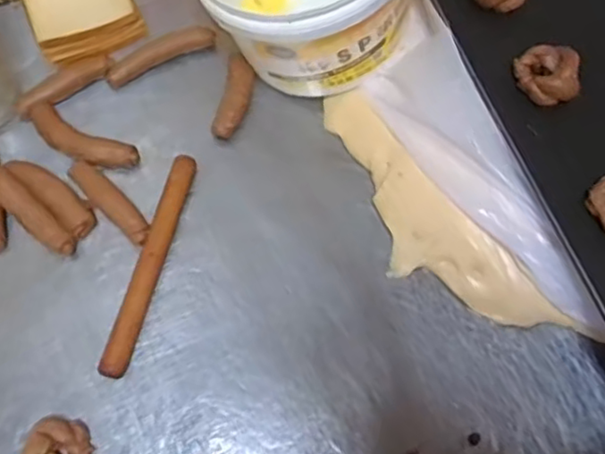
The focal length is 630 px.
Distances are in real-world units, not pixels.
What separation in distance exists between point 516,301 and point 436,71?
0.833 ft

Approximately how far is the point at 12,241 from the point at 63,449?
0.23 m

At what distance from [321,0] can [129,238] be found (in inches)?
15.53

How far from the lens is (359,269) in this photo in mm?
681

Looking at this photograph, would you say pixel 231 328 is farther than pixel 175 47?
No

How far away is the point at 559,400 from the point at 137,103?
562 millimetres

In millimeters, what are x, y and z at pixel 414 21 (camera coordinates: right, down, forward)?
(133, -246, 743)

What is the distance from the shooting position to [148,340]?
2.116 feet

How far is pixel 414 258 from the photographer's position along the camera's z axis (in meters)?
0.69

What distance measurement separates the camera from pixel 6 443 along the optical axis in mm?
606

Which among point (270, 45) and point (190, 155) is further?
point (190, 155)

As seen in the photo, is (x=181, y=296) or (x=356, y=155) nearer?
(x=181, y=296)

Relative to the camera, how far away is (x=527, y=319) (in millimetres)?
664

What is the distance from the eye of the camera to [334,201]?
69.6 cm

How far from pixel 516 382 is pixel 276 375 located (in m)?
0.24

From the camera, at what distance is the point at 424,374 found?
0.65 metres

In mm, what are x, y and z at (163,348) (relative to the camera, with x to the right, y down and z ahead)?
(-140, 120, 644)

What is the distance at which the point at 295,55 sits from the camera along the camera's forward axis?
663mm

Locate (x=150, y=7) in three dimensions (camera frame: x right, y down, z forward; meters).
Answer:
(-0.213, -0.307, 0.856)

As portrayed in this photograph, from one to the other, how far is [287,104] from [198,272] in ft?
0.74

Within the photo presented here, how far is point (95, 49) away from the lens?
2.501 feet
